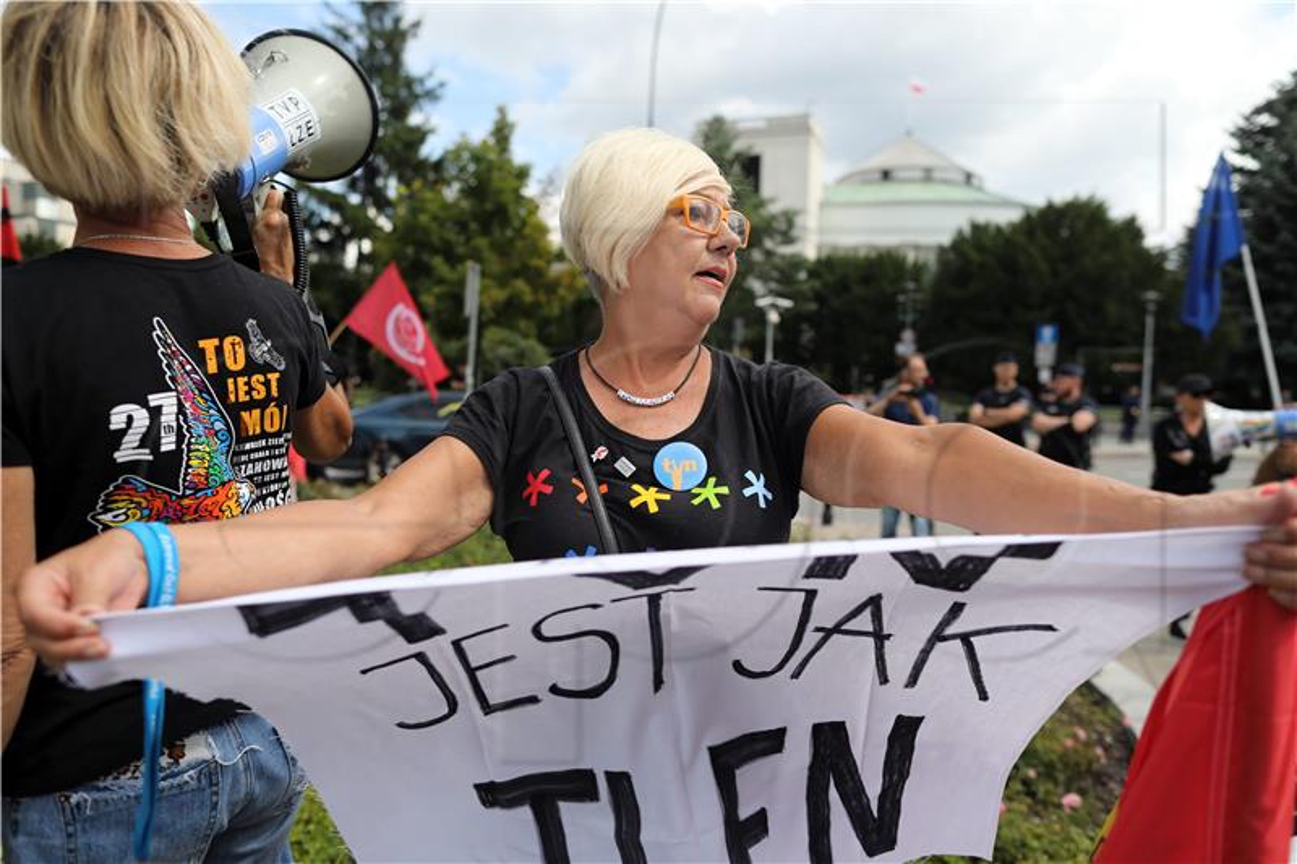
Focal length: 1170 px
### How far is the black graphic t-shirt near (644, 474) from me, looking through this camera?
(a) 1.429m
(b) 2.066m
a

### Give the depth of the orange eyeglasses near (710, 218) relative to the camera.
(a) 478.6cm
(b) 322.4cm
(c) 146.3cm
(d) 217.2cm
c

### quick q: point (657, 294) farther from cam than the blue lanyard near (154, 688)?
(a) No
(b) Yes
b

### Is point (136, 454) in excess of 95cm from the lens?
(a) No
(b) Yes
b

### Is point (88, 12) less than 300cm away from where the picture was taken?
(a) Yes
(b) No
a

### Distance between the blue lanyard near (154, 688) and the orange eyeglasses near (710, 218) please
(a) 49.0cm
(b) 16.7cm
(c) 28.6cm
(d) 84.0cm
d

